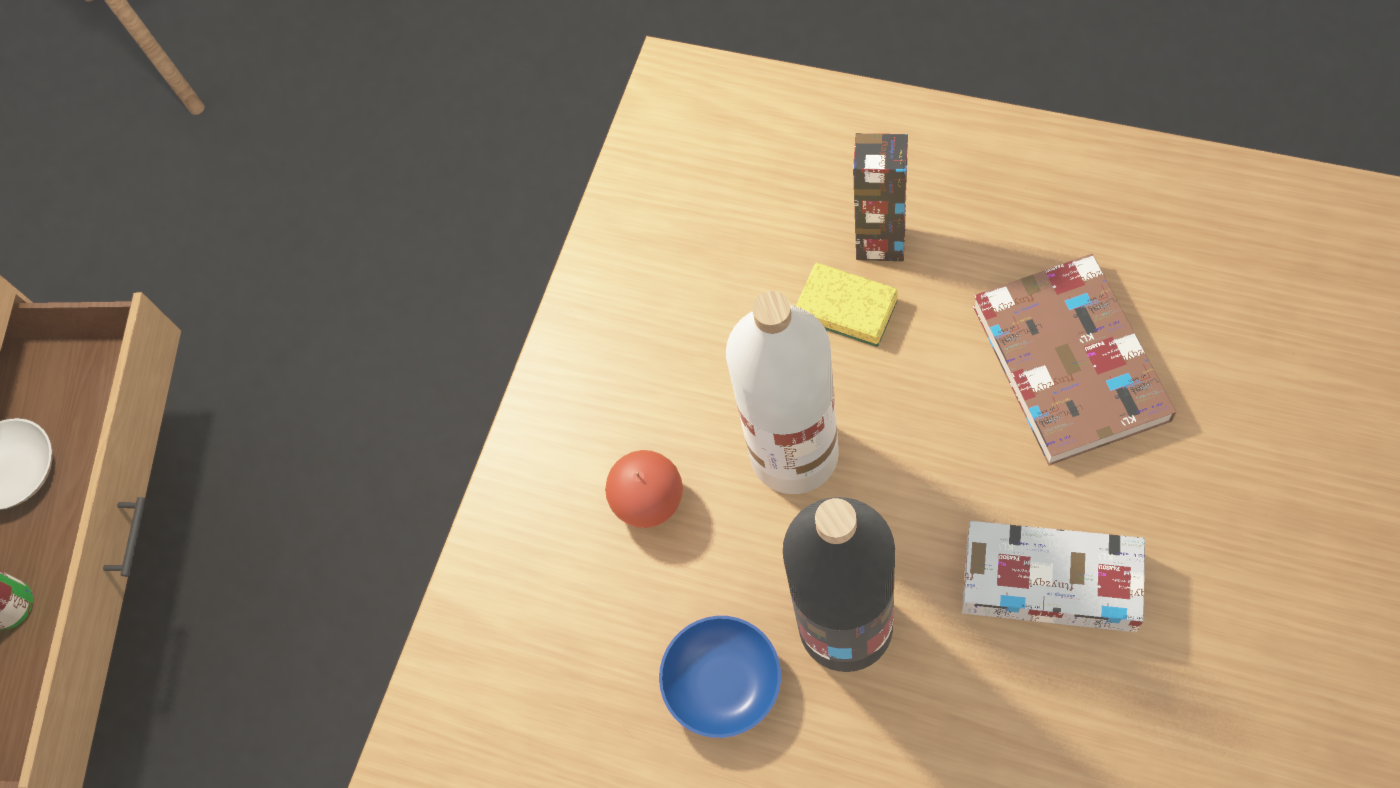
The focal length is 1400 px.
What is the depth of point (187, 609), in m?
2.140
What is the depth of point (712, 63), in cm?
158.5
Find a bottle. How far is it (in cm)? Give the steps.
Position in the image: (841, 582)
Opposite edges: (789, 584), (893, 584)
Apparent size = 893 − 789 = 104 px
Physical size ≈ 8.1 cm
Distance from the camera = focal length × physical size ÷ apparent size = 1400 × 8.1 ÷ 104 = 109.0 cm
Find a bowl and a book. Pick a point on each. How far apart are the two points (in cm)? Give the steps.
Bowl: at (720, 676), depth ≈ 129.7 cm
Book: at (1072, 359), depth ≈ 136.1 cm
Difference in the image plane ≈ 45.3 cm
Depth difference = 136.1 − 129.7 = 6.4 cm
Distance = √(difference in the image plane² + depth difference²) = √(45.3² + 6.4²) = 45.7 cm
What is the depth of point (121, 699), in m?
2.094
